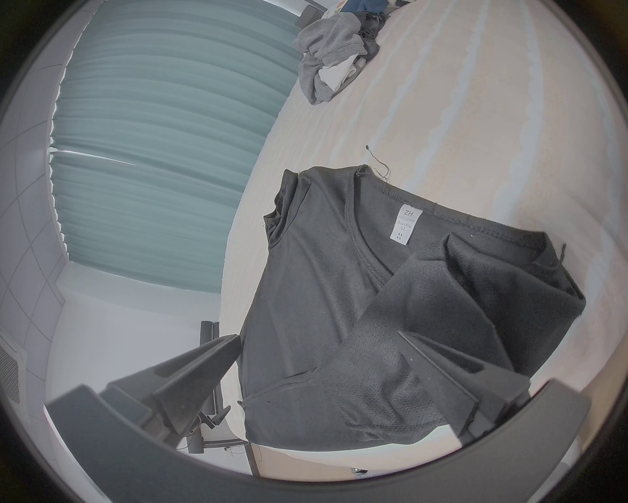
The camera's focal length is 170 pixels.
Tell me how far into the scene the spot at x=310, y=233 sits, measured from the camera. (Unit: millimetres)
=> It's roughly 251 mm from the lens.
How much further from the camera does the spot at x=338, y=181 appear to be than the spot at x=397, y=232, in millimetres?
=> About 76 mm.
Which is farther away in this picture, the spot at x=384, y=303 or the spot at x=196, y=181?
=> The more distant is the spot at x=196, y=181.
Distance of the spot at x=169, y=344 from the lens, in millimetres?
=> Approximately 1586 mm.
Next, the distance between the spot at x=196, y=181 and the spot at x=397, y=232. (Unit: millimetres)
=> They're about 1789 mm apart.
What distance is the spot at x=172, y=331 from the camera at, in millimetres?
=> The camera is 1706 mm from the spot at x=172, y=331.
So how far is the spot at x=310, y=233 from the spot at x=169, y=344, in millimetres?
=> About 2593 mm, straight-line.
